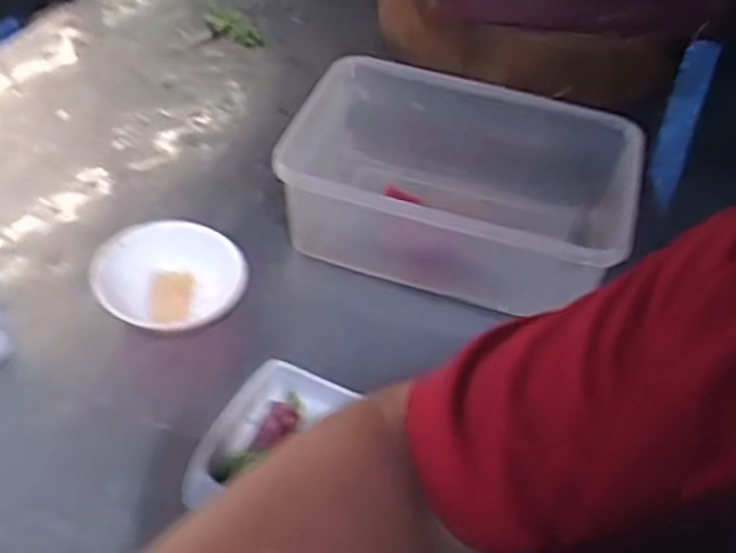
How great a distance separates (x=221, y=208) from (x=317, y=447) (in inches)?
20.68

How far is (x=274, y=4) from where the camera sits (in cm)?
107.5

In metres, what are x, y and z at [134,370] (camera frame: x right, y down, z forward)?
(-0.186, 0.075, 0.661)

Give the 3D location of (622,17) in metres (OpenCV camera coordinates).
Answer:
(0.271, -0.277, 0.882)

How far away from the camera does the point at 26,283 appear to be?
713mm

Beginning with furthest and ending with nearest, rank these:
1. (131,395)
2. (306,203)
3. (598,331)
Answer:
(306,203), (131,395), (598,331)

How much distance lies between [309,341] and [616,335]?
0.454m

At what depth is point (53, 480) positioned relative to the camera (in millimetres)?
608

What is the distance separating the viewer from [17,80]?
935 millimetres

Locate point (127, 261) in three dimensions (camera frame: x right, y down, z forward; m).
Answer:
(-0.208, -0.013, 0.720)

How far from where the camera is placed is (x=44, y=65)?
0.979 m

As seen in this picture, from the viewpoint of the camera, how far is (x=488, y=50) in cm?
91.9

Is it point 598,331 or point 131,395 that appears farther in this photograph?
point 131,395

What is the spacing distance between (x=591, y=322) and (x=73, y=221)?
58.6 cm

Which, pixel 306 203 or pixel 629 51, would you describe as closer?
pixel 306 203

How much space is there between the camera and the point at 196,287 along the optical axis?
0.726 metres

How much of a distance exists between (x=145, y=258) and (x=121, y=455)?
7.06 inches

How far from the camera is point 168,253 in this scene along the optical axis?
0.729 meters

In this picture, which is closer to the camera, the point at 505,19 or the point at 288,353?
the point at 288,353

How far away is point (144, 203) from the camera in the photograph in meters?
0.796

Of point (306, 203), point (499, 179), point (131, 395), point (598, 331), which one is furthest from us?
point (499, 179)

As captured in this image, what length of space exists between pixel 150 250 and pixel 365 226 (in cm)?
19.0

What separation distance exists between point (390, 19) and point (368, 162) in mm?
211
